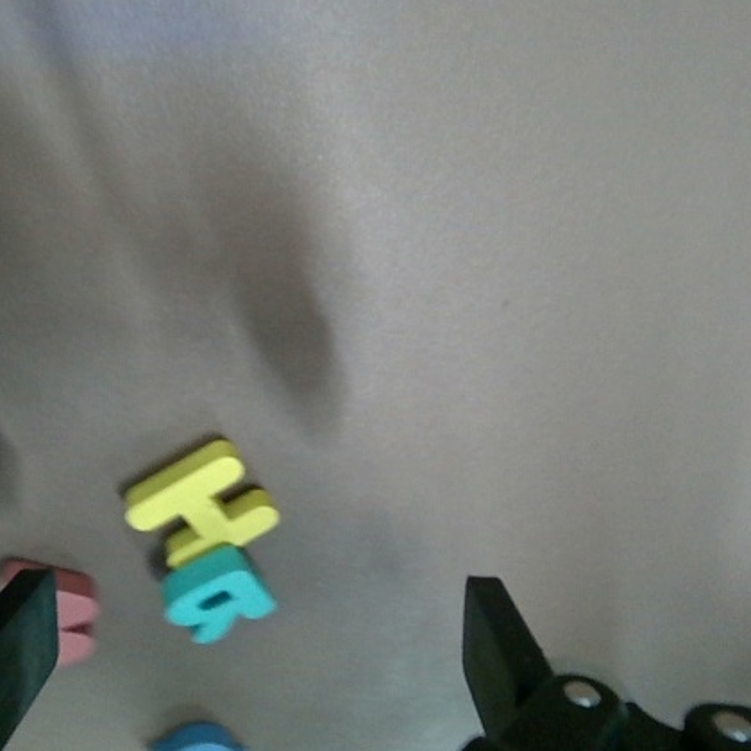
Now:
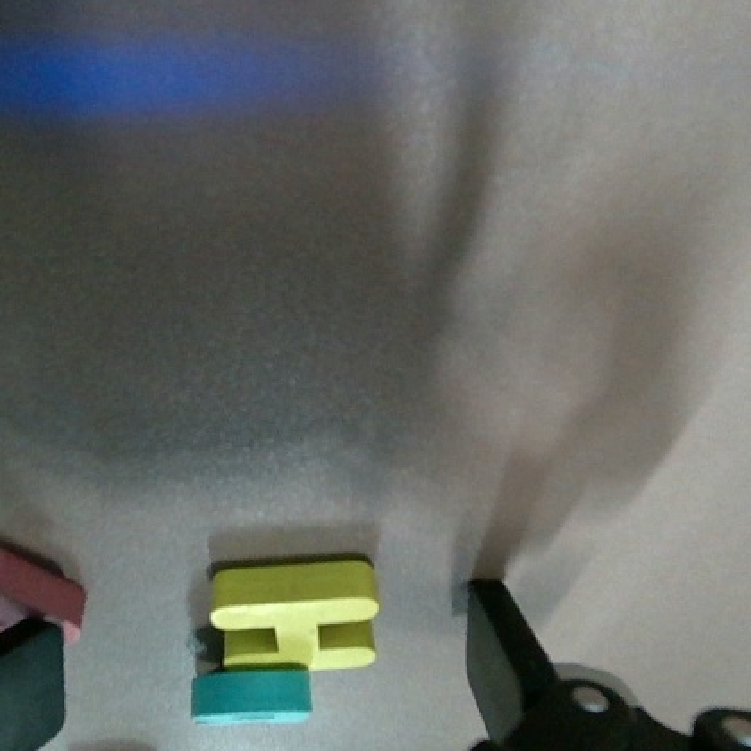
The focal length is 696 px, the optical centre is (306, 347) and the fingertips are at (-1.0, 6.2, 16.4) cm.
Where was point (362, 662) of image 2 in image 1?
[269, 522]
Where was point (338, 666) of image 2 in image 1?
[254, 532]
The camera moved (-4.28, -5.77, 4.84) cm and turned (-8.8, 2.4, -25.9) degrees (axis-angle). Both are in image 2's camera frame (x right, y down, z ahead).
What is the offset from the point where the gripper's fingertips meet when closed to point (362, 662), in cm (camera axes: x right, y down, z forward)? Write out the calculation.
In image 1: (269, 522)
Lens distortion: small
Without the rotation = (269, 522) rotated by (8.8, -2.4, 25.9) degrees = (194, 377)
Disparity in y = 377 − 662 = -285 px
Pixels from centre = 377 − 347 = 30 px
Depth = (focal length × move down − pixels from centre × move ahead) ÷ disparity = (696 × (-5.77) − 30 × 4.84) ÷ (-285) = (-4015.92 − 145.2) ÷ (-285) = -4161.12 ÷ (-285) = 14.6 cm
Right of the camera = (x − centre x) × depth ÷ focal length = (362 − 306) × 14.6 ÷ 696 = 1.2 cm
Down from the camera = (y − centre y) × depth ÷ focal length = (662 − 347) × 14.6 ÷ 696 = 6.6 cm
From the fingertips = (right, down, depth) − fingertips = (1.2, 6.6, 14.6) − (-1.0, 6.2, 16.4) = (2.2, 0.4, -1.8) cm
Between the fingers? maybe
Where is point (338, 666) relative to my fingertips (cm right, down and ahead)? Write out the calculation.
In image 1: (254, 532)
Lens distortion: small
Without the rotation = (254, 532) rotated by (8.8, -2.4, 25.9) degrees = (176, 379)
Disparity in y = 379 − 666 = -287 px
Pixels from centre = 379 − 347 = 32 px
Depth = (focal length × move down − pixels from centre × move ahead) ÷ disparity = (696 × (-5.77) − 32 × 4.84) ÷ (-287) = (-4015.92 − 154.88) ÷ (-287) = -4170.8 ÷ (-287) = 14.5 cm
Right of the camera = (x − centre x) × depth ÷ focal length = (338 − 306) × 14.5 ÷ 696 = 0.7 cm
Down from the camera = (y − centre y) × depth ÷ focal length = (666 − 347) × 14.5 ÷ 696 = 6.6 cm
From the fingertips = (right, down, depth) − fingertips = (0.7, 6.6, 14.5) − (-1.0, 6.2, 16.4) = (1.7, 0.4, -1.9) cm
Between the fingers? yes
